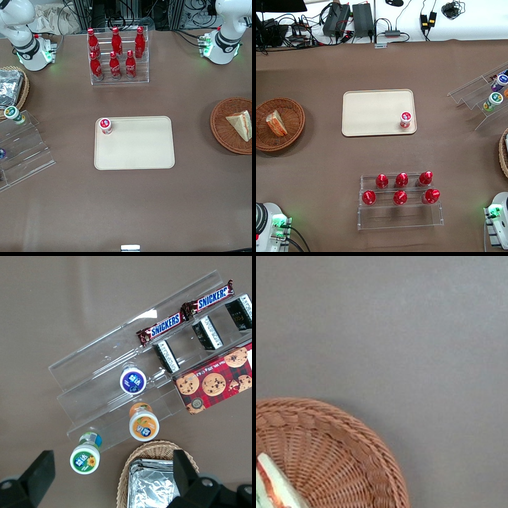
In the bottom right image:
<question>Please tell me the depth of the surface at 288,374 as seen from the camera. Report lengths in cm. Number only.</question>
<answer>59.6</answer>
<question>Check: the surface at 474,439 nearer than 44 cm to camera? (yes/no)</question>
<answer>No.</answer>
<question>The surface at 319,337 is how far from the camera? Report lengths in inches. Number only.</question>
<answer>23.7</answer>
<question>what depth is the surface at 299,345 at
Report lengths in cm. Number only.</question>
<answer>59.7</answer>
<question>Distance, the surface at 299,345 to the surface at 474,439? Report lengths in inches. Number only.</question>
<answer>10.1</answer>
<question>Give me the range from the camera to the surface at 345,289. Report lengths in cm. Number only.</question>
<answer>60.5</answer>
